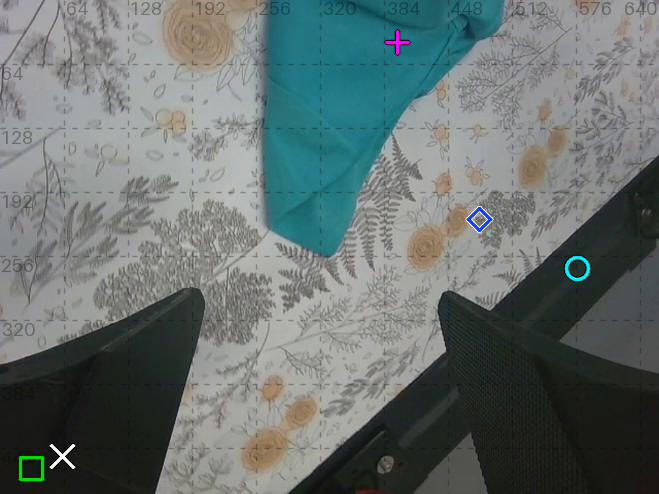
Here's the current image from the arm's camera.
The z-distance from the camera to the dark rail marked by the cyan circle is 47.5 cm.
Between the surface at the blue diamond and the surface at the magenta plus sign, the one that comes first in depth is the surface at the magenta plus sign.
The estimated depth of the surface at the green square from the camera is 6.7 cm.
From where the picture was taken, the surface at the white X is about 7.2 cm away.
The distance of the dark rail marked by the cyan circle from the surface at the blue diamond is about 19.1 cm.
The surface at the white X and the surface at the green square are 0.5 cm apart.
